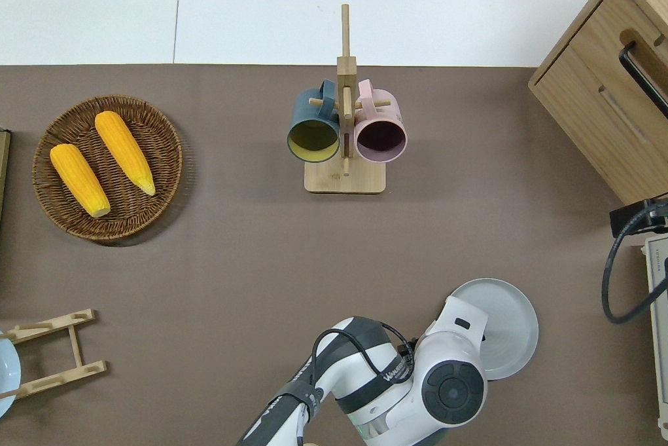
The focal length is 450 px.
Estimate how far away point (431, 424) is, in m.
0.504
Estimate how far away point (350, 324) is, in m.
0.563
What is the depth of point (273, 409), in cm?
46.8
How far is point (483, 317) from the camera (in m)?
0.643
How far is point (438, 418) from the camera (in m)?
0.493
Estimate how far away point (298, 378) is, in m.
0.505
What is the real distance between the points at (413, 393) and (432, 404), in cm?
3.0
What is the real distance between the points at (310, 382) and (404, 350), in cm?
28.5
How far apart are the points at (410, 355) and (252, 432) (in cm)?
35.3
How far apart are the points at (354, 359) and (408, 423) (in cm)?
9.3
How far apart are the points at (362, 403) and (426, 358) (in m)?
0.094
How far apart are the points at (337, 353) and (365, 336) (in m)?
0.040
